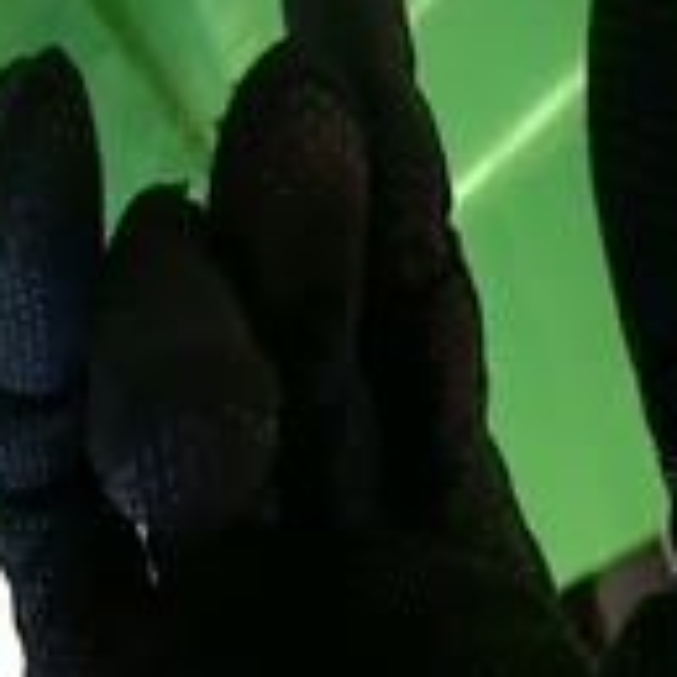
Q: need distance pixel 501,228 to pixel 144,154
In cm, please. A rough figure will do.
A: 54
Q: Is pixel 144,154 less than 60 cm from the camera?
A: No.
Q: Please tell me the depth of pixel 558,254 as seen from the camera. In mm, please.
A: 910
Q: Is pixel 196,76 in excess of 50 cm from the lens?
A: Yes.
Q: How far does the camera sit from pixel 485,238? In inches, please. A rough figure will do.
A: 36
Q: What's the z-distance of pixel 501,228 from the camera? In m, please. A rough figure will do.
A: 0.90
